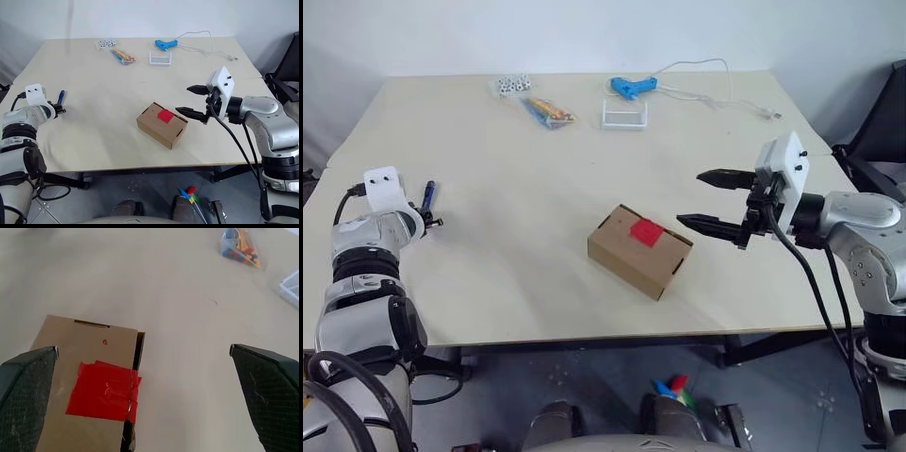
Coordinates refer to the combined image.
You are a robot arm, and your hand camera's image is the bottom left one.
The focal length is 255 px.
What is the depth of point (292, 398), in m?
0.066
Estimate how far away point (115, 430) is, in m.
0.175
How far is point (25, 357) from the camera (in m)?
0.083
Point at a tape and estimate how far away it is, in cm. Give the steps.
Location: (102, 390)
Edge pixels: (75, 386), (137, 395)
Apparent size = √((137 - 75)² + (395 - 386)²) = 63 px
Real size ≈ 4.8 cm
Depth = focal length · real size / apparent size = 255 · 4.8 / 63 = 19.4 cm
